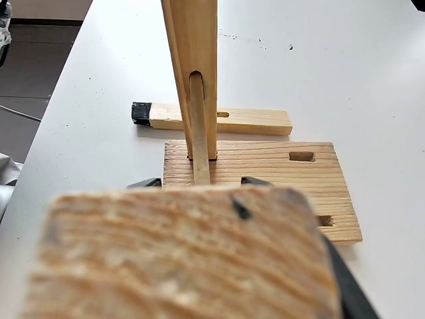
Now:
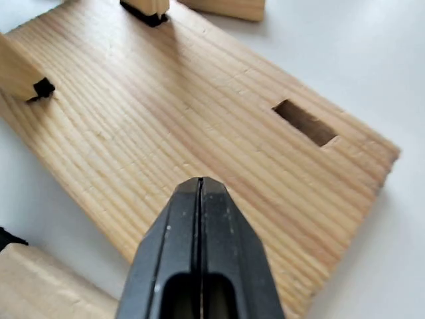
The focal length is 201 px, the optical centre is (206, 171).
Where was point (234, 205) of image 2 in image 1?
on the gripper
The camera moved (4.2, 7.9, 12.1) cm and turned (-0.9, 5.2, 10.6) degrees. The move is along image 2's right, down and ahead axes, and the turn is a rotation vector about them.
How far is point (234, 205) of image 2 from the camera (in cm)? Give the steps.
Match in image 1: it moves with the camera, so can't triangulate
Depth by eye ≈ 7.4 cm
